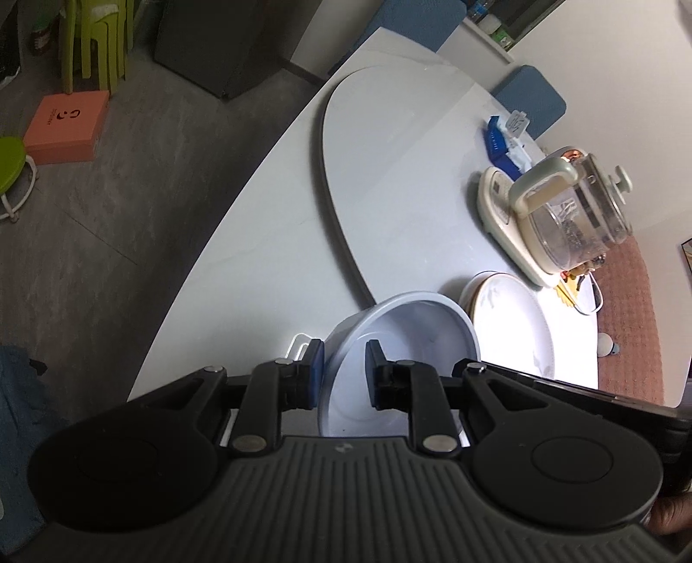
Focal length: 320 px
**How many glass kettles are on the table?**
One

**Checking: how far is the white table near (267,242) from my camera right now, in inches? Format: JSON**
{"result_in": 12.9}

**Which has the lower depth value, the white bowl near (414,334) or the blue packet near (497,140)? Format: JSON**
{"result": "white bowl"}

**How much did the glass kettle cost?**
Can't tell from the photo

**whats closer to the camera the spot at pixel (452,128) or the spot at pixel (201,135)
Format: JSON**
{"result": "spot at pixel (452,128)"}

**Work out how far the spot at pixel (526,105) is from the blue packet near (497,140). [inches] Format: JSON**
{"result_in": 43.3}

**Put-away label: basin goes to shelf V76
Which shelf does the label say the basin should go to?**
Shelf V76

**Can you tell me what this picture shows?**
A black gripper is held over a white table with a pale basin, white dishes, a glass kettle and a blue packet on it, with a dark grey floor and an orange-pink box to the left.

